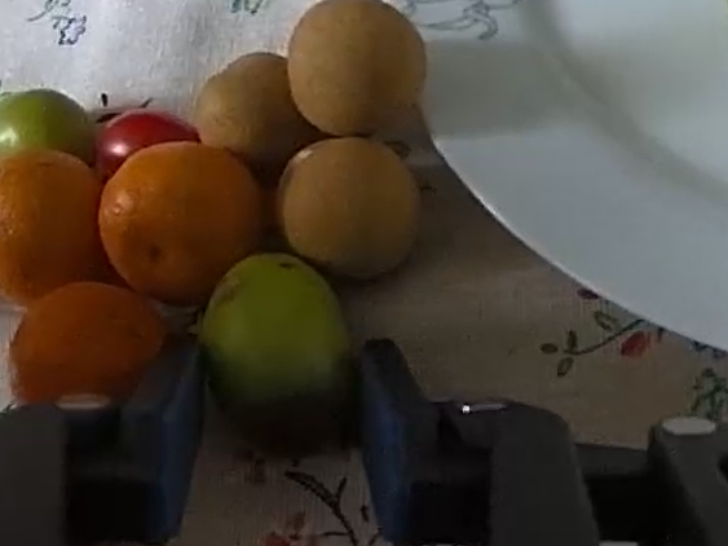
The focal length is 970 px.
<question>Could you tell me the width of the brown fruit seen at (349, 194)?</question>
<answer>About 26 millimetres.</answer>
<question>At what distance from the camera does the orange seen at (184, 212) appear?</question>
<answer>The orange seen at (184, 212) sits about 182 millimetres away.</answer>
